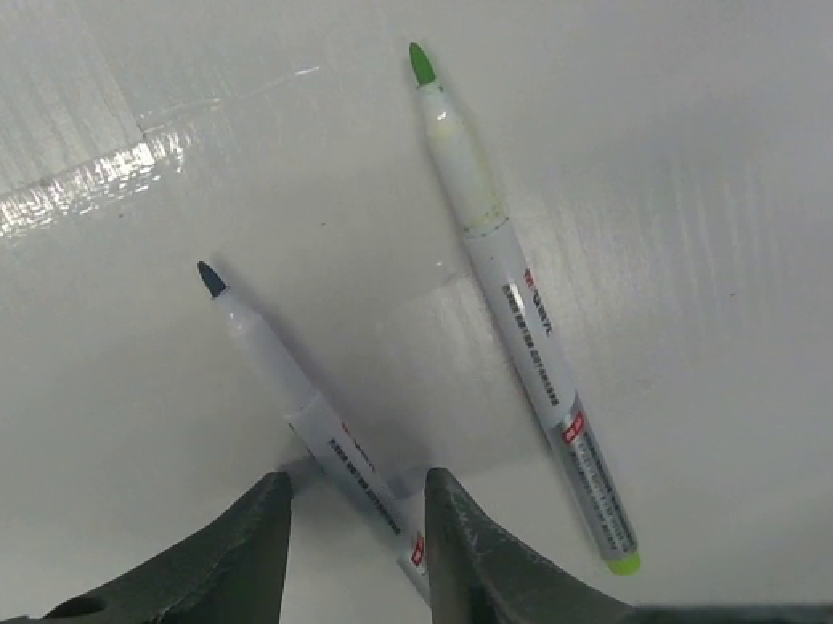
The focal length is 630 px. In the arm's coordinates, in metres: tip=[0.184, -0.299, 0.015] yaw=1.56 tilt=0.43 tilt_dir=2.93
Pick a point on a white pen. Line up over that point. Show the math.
White pen: at (503, 275)
Going straight down, the gripper lands at: (357, 480)
Gap right in the picture ≈ 0.029 m
Gap up in the picture ≈ 0.050 m
Picture right, in the arm's axes = (cos(yaw), sin(yaw)) = (cos(1.56), sin(1.56)) = (0.011, 1.000)
Picture up, in the arm's axes = (-sin(yaw), cos(yaw)) = (-1.000, 0.011)
Move = gap right × picture right + gap up × picture up = 0.029 × (0.011, 1.000) + 0.050 × (-1.000, 0.011) = (-0.050, 0.030) m
Target = tip + move = (0.184, -0.299) + (-0.050, 0.030) = (0.134, -0.269) m
Length of the move = √((-0.050)² + 0.030²) = 0.058 m
Already lined up (within 0.02 m)? 0.058 ≥ 0.02, so no
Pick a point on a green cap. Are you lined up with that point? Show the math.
Green cap: at (421, 64)
Going straight down, the gripper lands at: (357, 480)
Gap right in the picture ≈ 0.012 m
Gap up in the picture ≈ 0.089 m
Picture right, in the arm's axes = (cos(yaw), sin(yaw)) = (cos(1.56), sin(1.56)) = (0.011, 1.000)
Picture up, in the arm's axes = (-sin(yaw), cos(yaw)) = (-1.000, 0.011)
Move = gap right × picture right + gap up × picture up = 0.012 × (0.011, 1.000) + 0.089 × (-1.000, 0.011) = (-0.089, 0.013) m
Target = tip + move = (0.184, -0.299) + (-0.089, 0.013) = (0.095, -0.286) m
Length of the move = √((-0.089)² + 0.013²) = 0.090 m
Lined up (within 0.02 m)? 0.090 ≥ 0.02, so no
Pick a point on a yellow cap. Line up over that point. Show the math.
Yellow cap: at (620, 567)
Going straight down, the gripper lands at: (357, 480)
Gap right in the picture ≈ 0.067 m
Gap up in the picture ≈ -0.027 m
Picture right, in the arm's axes = (cos(yaw), sin(yaw)) = (cos(1.56), sin(1.56)) = (0.011, 1.000)
Picture up, in the arm's axes = (-sin(yaw), cos(yaw)) = (-1.000, 0.011)
Move = gap right × picture right + gap up × picture up = 0.067 × (0.011, 1.000) + (-0.027) × (-1.000, 0.011) = (0.028, 0.067) m
Target = tip + move = (0.184, -0.299) + (0.028, 0.067) = (0.212, -0.232) m
Length of the move = √(0.028² + 0.067²) = 0.073 m
Already lined up (within 0.02 m)? 0.073 ≥ 0.02, so no
